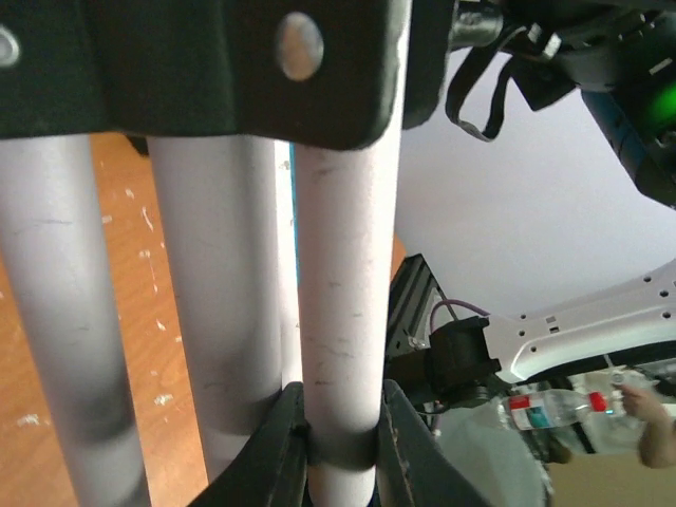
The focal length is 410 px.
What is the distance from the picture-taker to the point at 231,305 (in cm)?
6.9

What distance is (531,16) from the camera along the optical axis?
0.114 m

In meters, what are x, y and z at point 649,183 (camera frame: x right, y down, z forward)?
(0.136, -0.031, 0.177)

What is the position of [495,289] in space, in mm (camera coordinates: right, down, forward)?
(297, 65, 759)

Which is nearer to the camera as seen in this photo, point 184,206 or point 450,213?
point 184,206

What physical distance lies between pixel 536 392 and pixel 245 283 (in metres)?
0.831

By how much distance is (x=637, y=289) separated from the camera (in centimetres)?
36.1

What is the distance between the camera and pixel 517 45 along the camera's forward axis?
0.124m

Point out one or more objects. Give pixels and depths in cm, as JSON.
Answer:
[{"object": "black hub", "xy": [211, 63], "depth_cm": 4.9}]

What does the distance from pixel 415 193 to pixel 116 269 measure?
21.27 inches

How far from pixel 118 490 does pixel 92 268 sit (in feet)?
0.164

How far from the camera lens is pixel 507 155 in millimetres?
657

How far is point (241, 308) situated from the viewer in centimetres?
7.0

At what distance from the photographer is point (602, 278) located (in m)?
0.681

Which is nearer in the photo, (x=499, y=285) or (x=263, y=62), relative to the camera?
(x=263, y=62)

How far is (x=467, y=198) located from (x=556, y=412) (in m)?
0.415

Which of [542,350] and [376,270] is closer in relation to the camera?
[376,270]

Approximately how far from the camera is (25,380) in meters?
0.235
